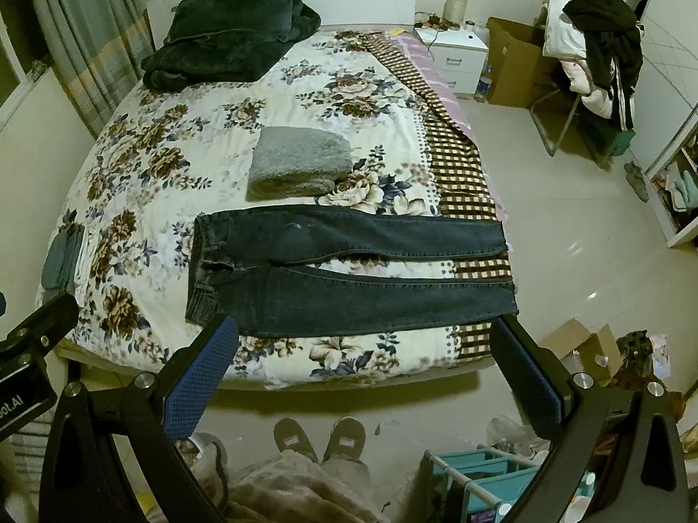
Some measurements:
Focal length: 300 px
Q: Please report the distance between the lens and the floral blanket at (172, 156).
A) 157 cm
B) 442 cm
C) 263 cm
D) 94 cm
A: D
Q: Please tell me the depth of the towel at (293, 161) as seen from the camera.
A) 49 cm
B) 82 cm
C) 224 cm
D) 135 cm
A: B
Q: Tell me how wide the towel at (293, 161) is.
A) 29 cm
B) 13 cm
A: A
Q: Distance from the floral blanket at (172, 156) to the towel at (293, 161)?
A) 97 cm
B) 308 cm
C) 55 cm
D) 173 cm
A: C
